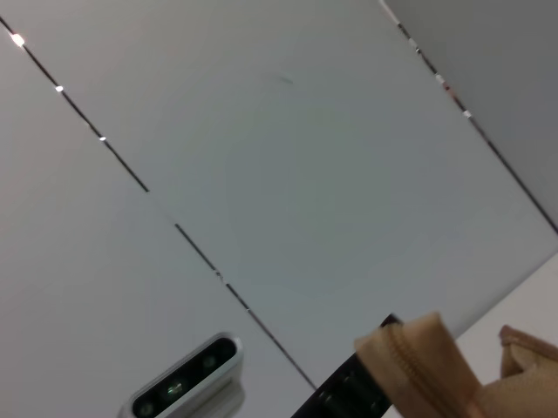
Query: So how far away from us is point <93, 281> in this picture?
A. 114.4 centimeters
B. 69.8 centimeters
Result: B
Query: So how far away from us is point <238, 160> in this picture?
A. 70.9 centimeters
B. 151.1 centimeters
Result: A
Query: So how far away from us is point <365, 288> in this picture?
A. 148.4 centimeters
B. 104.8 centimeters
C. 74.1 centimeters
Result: C
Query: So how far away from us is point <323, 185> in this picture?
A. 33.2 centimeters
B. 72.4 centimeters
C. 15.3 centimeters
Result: B
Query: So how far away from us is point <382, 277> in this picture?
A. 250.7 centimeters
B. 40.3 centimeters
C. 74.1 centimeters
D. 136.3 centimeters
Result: C
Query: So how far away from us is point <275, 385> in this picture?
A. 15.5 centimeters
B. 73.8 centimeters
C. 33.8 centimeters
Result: B
